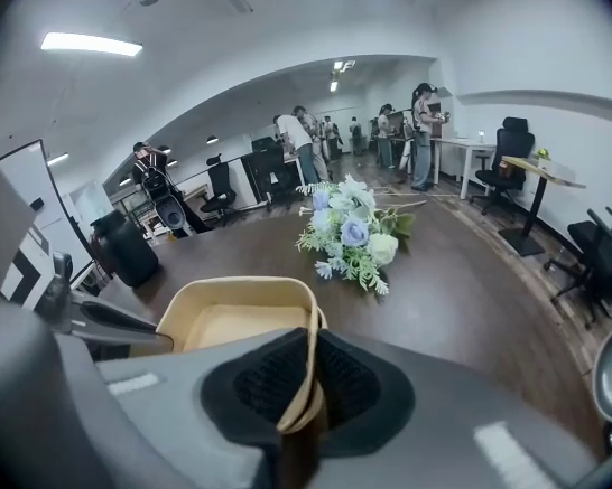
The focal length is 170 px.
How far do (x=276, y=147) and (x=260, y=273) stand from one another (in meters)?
2.388

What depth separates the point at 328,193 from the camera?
30.8cm

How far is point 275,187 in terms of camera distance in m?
2.527

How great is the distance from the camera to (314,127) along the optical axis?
2621mm

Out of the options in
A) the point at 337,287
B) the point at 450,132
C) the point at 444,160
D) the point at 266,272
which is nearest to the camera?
the point at 337,287

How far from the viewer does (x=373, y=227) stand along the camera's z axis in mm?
239

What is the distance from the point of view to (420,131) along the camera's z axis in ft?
5.937

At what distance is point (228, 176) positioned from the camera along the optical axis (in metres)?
2.618

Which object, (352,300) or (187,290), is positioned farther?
(352,300)

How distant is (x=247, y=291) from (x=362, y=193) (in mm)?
210

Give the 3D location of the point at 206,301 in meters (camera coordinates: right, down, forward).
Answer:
(-0.109, 0.062, 0.165)

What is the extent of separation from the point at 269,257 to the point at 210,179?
10.751ft

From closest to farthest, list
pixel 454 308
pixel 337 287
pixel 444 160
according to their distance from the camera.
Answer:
pixel 454 308
pixel 337 287
pixel 444 160

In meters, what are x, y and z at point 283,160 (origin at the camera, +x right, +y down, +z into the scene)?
(-0.347, -1.248, 2.351)

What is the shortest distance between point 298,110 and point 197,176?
2.228m

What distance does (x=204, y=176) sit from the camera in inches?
110.36

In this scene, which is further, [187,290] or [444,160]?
[444,160]

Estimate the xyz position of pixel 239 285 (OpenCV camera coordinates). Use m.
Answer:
(-0.066, 0.041, 0.159)

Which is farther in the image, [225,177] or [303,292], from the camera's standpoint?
[225,177]

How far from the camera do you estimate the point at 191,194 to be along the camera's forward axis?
97.51 inches

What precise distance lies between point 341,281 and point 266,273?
134mm

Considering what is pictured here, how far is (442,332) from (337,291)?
0.444 feet

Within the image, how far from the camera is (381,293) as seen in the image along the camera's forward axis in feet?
0.652
